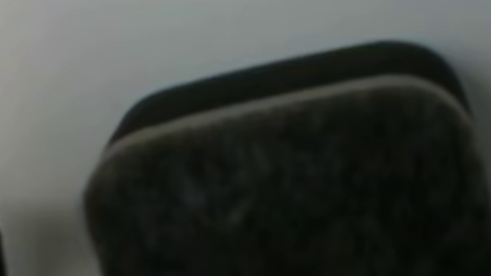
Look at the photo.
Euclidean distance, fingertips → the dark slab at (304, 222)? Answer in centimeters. 2.2 centimetres
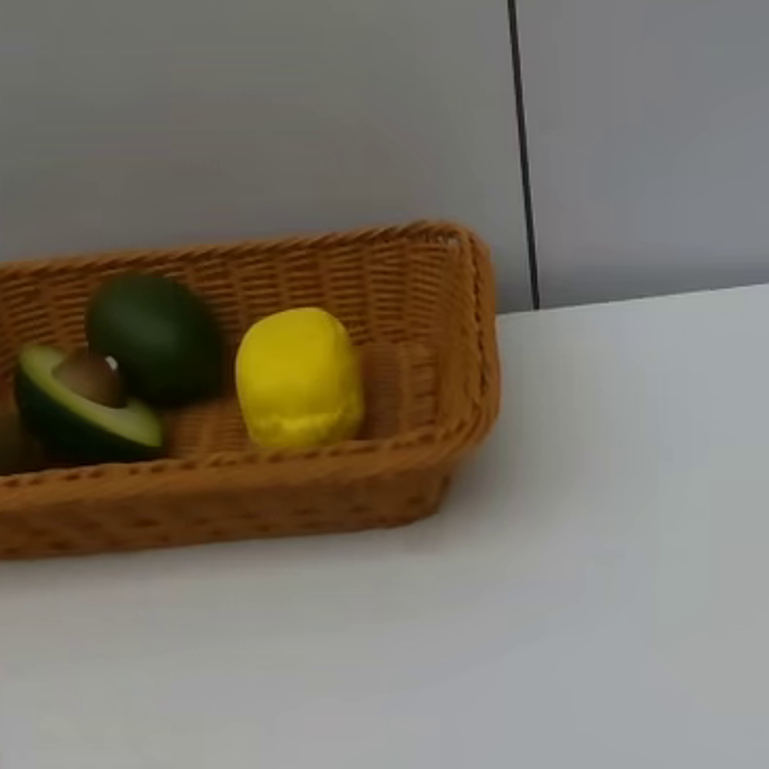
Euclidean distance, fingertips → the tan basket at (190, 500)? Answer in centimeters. 44.3 centimetres
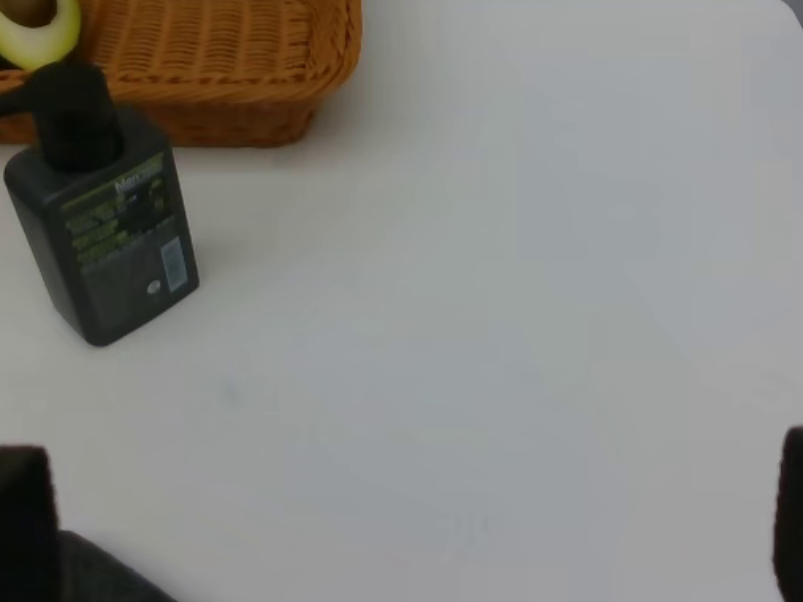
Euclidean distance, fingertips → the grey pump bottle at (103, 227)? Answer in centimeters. 31.5 centimetres
